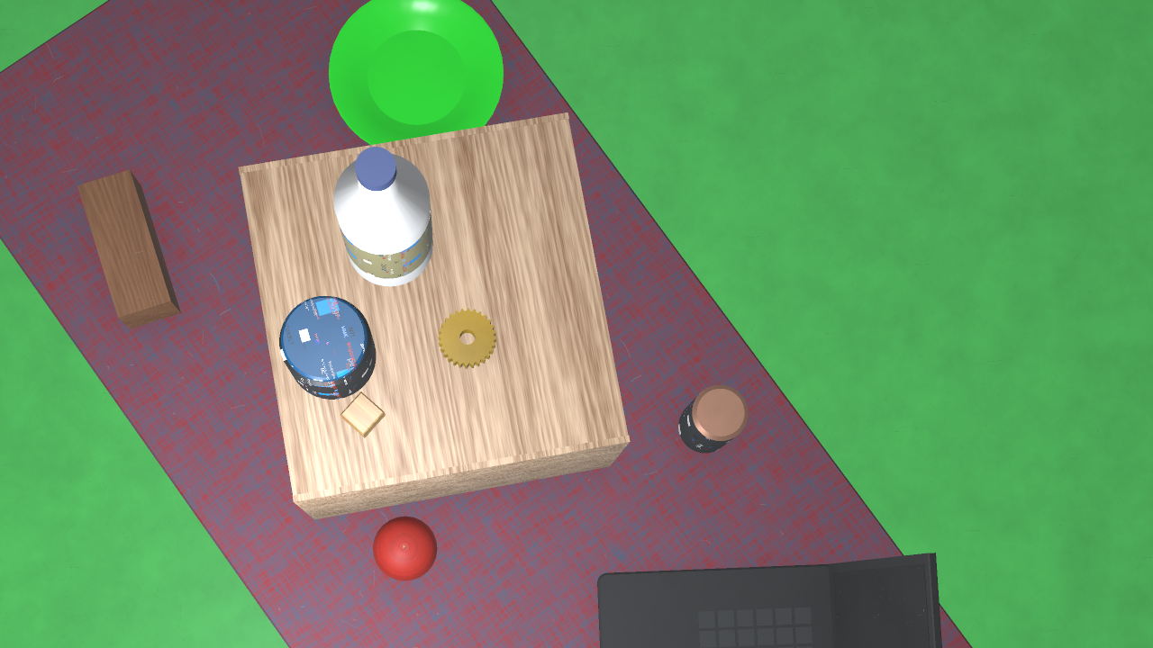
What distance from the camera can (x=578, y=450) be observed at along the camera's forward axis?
1807mm

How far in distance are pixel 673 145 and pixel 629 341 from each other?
2.690 feet

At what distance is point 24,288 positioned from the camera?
9.119 ft

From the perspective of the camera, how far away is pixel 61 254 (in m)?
2.068

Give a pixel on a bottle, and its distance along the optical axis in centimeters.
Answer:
(385, 217), 160.4 centimeters

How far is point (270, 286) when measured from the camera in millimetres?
1815

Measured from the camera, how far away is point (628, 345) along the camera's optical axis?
2.085m

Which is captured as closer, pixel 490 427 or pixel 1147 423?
pixel 490 427

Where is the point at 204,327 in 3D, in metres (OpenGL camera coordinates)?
(-0.370, -0.003, -2.065)

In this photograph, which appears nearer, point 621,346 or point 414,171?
point 414,171

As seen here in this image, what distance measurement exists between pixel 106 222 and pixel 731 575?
0.699m

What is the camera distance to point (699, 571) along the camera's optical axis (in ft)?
6.699

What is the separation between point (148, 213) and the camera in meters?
2.057

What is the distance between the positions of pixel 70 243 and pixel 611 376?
1.982 feet

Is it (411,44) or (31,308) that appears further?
(31,308)

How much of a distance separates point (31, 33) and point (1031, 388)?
144.9 cm

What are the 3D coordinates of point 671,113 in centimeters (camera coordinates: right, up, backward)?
(13.1, 29.0, -286.4)

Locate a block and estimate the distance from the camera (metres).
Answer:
(362,414), 1.776 metres

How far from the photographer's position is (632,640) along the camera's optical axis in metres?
2.028
